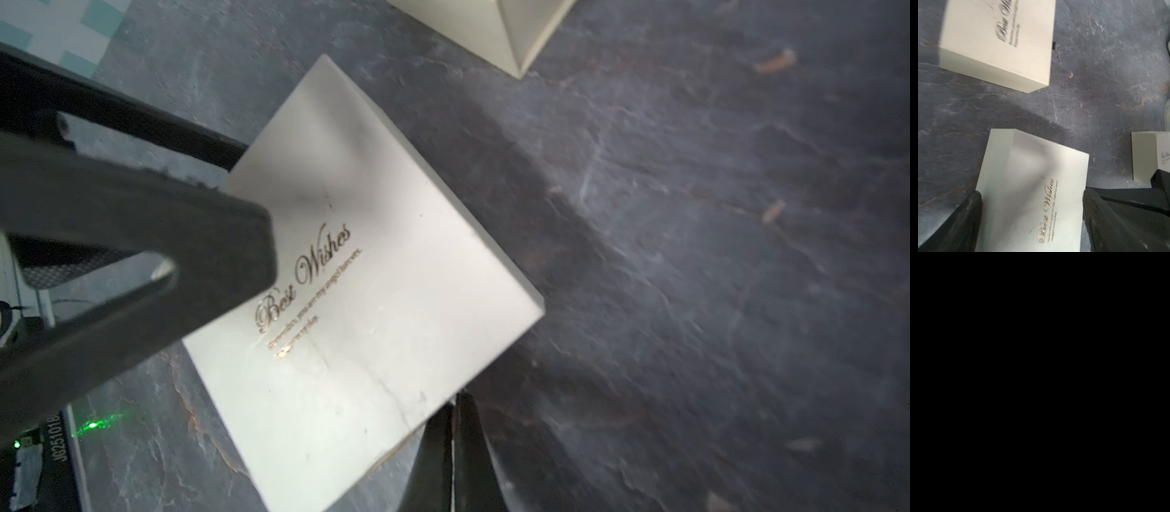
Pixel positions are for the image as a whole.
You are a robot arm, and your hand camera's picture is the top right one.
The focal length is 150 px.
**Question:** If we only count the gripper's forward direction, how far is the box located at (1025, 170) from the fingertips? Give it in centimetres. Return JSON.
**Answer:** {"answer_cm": 1}

